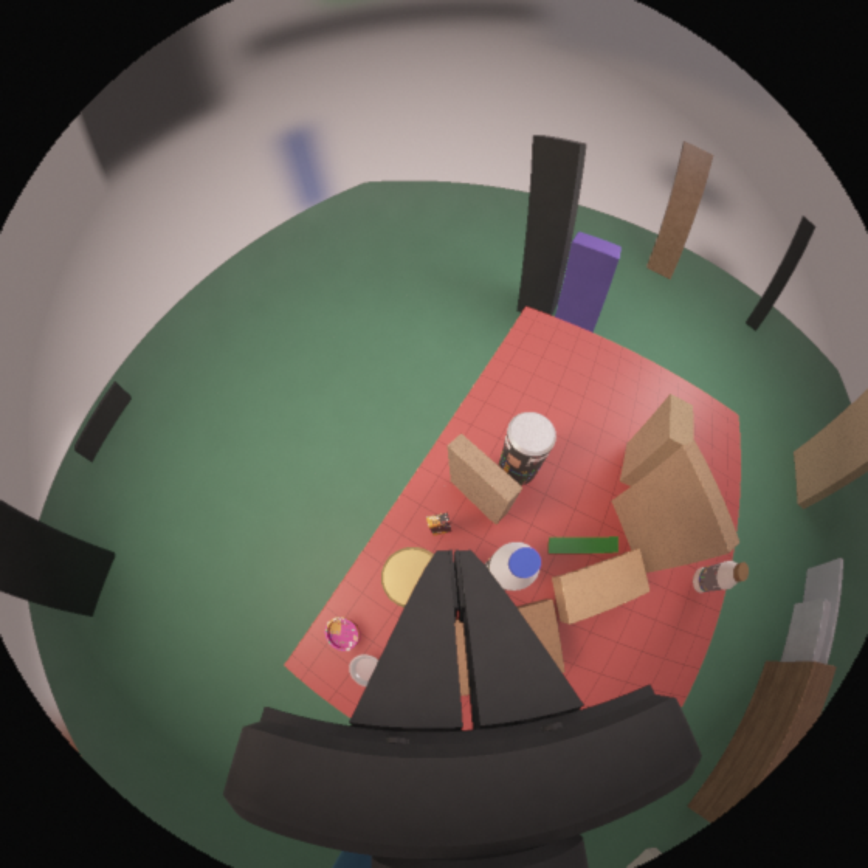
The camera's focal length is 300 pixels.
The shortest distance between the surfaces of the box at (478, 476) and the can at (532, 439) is 38 millimeters.
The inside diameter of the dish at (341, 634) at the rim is 47 millimeters.
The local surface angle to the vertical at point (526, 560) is 90°.
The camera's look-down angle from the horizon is 60°.
